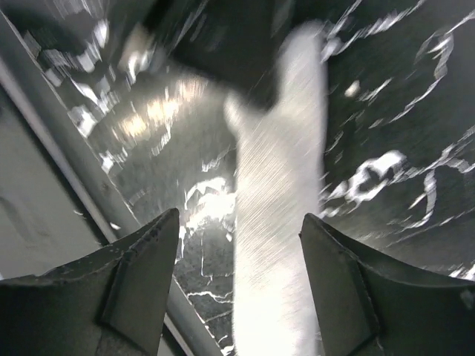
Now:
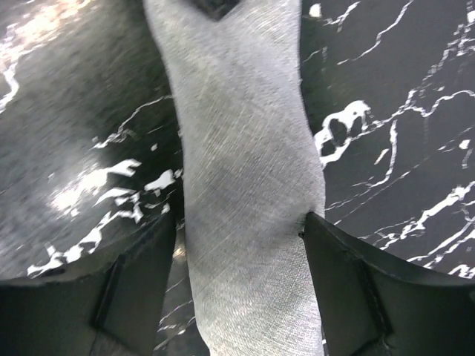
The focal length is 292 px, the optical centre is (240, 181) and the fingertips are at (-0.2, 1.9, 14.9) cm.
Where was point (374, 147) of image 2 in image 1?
[408, 194]
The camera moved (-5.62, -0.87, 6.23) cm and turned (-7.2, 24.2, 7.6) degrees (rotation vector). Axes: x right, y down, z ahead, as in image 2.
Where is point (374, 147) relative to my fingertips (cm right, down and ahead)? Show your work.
Match in image 1: (408, 194)
Lens distortion: small
Without the rotation = (408, 194) rotated by (7.2, -24.2, -7.6) degrees = (268, 146)
Shift in x = 268 - 374 = -106 px
Pixels from centre = 268 - 240 = 28 px
Depth = (focal length * move right - pixels from centre * move ahead) / shift = (292 * (-5.62) - 28 * 6.23) / (-106) = (-1641.04 - 174.44) / (-106) = -1815.48 / (-106) = 17.1 cm
Right of the camera = (x - centre x) * depth / focal length = (374 - 240) * 17.1 / 292 = 7.8 cm
Down from the camera = (y - centre y) * depth / focal length = (147 - 181) * 17.1 / 292 = -2.0 cm
From the fingertips = (right, down, depth) - fingertips = (7.8, -2.0, 17.1) - (-0.2, 1.9, 14.9) = (8.0, -3.9, 2.2) cm
Is that point where the fingertips would close? no
